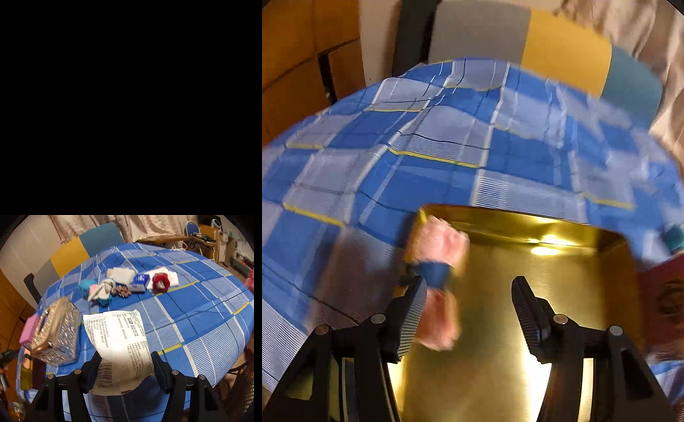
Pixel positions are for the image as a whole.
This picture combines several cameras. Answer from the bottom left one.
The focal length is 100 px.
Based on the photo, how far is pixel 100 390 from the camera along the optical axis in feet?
0.294

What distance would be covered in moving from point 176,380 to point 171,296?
220 mm

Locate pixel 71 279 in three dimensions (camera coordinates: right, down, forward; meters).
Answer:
(-0.422, -0.358, 0.601)

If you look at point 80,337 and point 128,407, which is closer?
point 128,407

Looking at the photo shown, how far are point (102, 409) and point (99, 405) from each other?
0.034ft

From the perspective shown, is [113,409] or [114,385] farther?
[113,409]

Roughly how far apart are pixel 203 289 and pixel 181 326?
0.512ft

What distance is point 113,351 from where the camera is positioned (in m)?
0.093

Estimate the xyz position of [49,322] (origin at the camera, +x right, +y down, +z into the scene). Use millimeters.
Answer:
(-176, -10, 172)

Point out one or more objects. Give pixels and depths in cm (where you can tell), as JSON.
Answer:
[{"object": "barcode", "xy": [105, 375], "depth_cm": 9.1}, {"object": "blue checked tablecloth", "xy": [198, 310], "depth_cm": 17.9}, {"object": "glittery rectangular tissue box", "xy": [55, 332], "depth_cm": 16.3}, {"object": "pink block", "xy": [28, 332]}]

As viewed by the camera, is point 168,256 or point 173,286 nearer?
point 173,286

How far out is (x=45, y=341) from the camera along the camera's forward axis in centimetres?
14.5

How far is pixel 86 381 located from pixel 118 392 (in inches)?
1.91

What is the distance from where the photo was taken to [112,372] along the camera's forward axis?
9.1 centimetres

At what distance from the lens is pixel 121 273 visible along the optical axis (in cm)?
31.1

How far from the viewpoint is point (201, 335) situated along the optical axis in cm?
15.1

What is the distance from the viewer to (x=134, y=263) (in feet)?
1.251

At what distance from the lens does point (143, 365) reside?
0.096 meters
